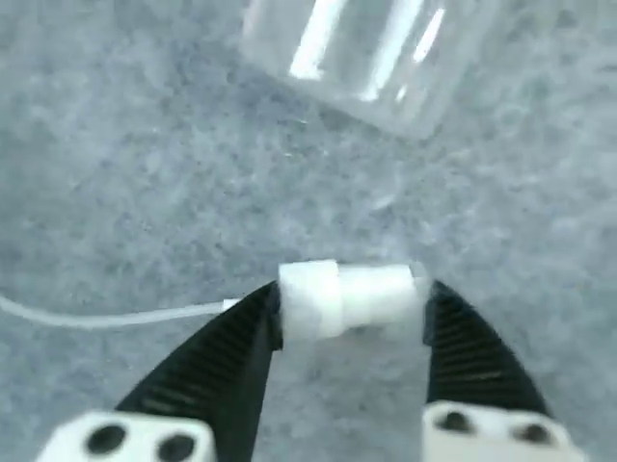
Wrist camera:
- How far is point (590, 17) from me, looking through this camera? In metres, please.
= 0.103
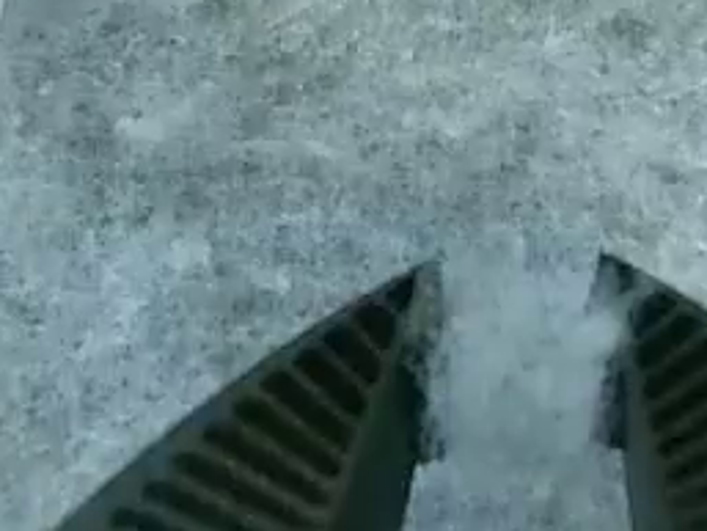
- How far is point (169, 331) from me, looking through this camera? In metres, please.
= 0.152
